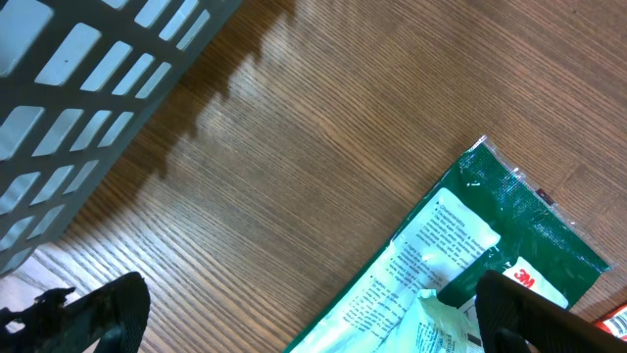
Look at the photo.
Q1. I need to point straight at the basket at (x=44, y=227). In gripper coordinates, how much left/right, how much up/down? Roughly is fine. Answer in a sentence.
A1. In gripper coordinates, pointing the fingers straight at the basket at (x=44, y=227) calls for a shift of 7 inches to the left and 2 inches down.

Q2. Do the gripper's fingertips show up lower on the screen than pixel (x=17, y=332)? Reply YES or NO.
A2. NO.

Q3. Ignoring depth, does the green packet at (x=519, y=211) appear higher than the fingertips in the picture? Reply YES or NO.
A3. YES.

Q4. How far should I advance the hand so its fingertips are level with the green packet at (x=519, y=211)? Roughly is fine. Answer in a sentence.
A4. I'd say 5 inches.

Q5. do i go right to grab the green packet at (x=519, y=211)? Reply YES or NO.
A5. YES

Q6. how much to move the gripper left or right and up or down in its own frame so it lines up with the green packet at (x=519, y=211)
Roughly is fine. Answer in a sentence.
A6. To center the green packet at (x=519, y=211) on the tool axis, the gripper moves 6 inches to the right and 2 inches down.

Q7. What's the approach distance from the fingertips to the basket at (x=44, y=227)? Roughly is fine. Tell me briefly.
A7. 4 inches along the approach axis.

